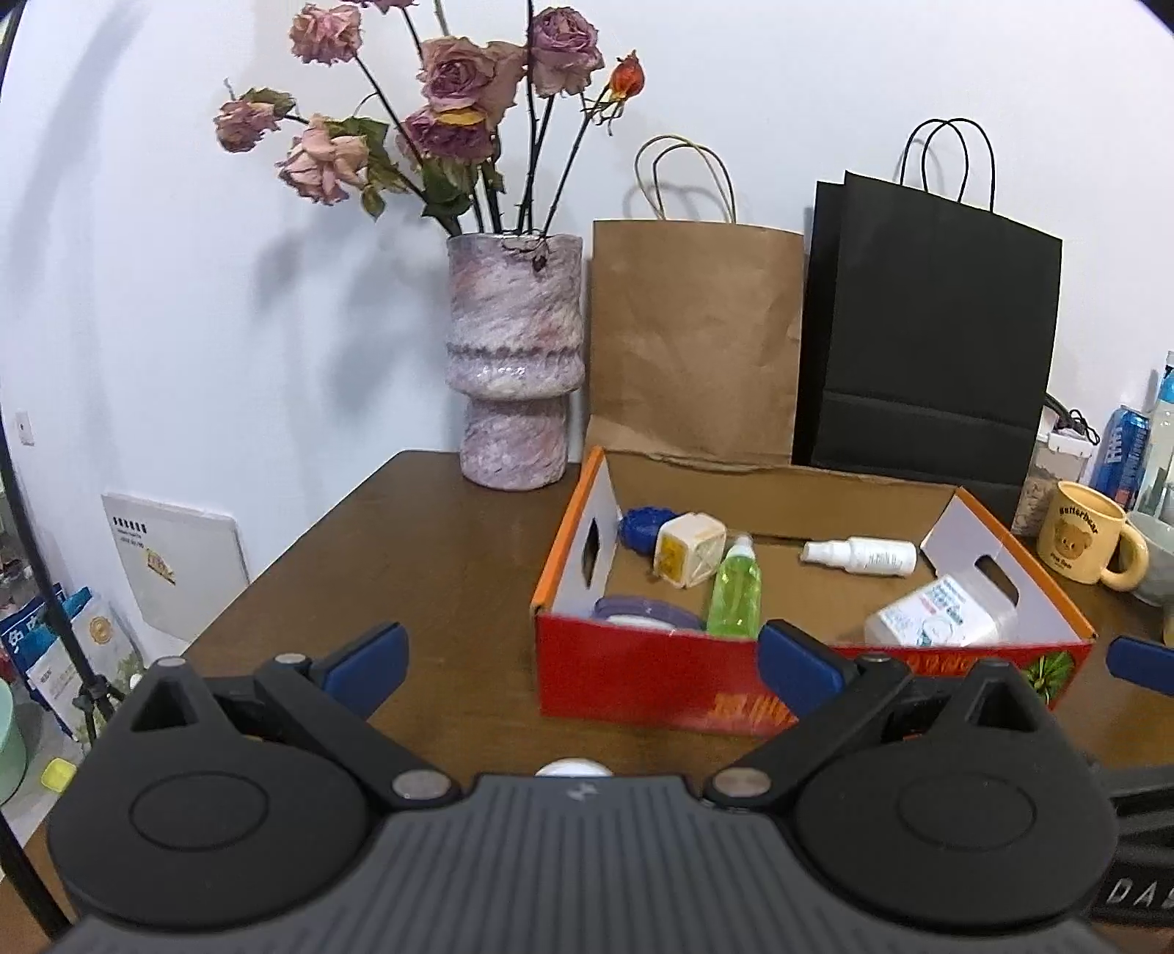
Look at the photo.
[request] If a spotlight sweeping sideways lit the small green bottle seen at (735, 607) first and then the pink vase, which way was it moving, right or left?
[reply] Left
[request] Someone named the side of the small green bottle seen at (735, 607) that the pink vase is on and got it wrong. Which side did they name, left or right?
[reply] Right
